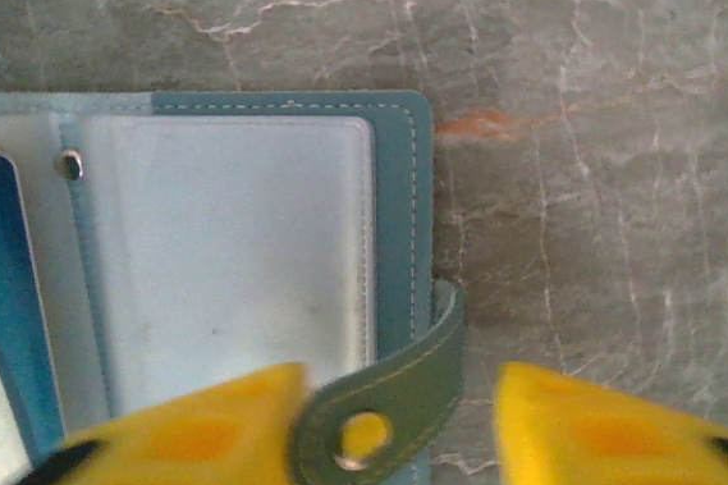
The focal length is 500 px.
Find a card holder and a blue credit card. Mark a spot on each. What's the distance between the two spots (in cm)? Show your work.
Card holder: pixel (221, 236), depth: about 10.9 cm
Blue credit card: pixel (17, 338), depth: about 10.9 cm
Offset across the image: about 5.1 cm
Depth offset = 10.9 - 10.9 = 0.0 cm
Total distance = sqrt(offset across the image^2 + depth offset^2) = sqrt(5.1^2 + 0.0^2) = 5.1 cm
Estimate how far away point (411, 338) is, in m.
0.112
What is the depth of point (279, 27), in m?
0.103
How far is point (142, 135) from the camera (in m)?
0.105
